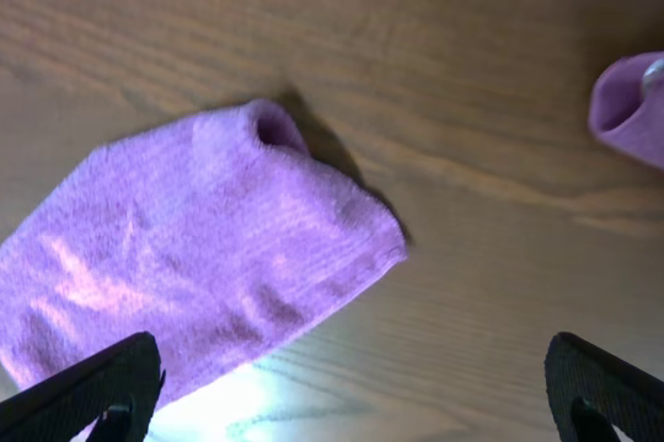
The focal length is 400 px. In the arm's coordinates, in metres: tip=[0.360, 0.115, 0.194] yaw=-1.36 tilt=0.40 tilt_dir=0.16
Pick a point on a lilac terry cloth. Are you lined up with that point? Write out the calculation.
Lilac terry cloth: pixel (204, 240)
Going straight down, the gripper lands at: (342, 259)
Gap right in the image ≈ -0.092 m
Gap up in the image ≈ 0.015 m
Image right, in the arm's axes = (cos(yaw), sin(yaw)) = (cos(-1.36), sin(-1.36)) = (0.209, -0.978)
Image up, in the arm's axes = (-sin(yaw), cos(yaw)) = (0.978, 0.209)
Move = gap right · image right + gap up · image up = -0.092 · (0.209, -0.978) + 0.015 · (0.978, 0.209) = (-0.005, 0.093) m
New position = tip + move = (0.360, 0.115) + (-0.005, 0.093) = (0.355, 0.208) m
Distance to move = √((-0.005)² + 0.093²) = 0.093 m
Lined up (within 0.02 m)? 0.093 ≥ 0.02, so no
